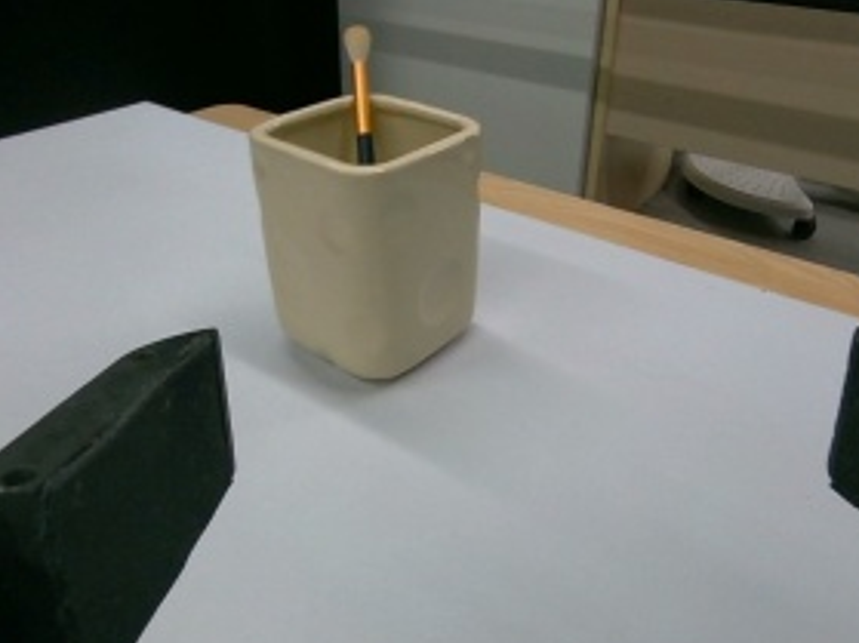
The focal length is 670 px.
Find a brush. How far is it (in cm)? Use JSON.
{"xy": [361, 87], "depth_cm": 30.5}
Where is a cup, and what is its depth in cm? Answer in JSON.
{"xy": [371, 232], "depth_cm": 25.8}
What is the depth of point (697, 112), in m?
1.386
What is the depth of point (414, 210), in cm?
26.6
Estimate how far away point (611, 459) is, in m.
0.271
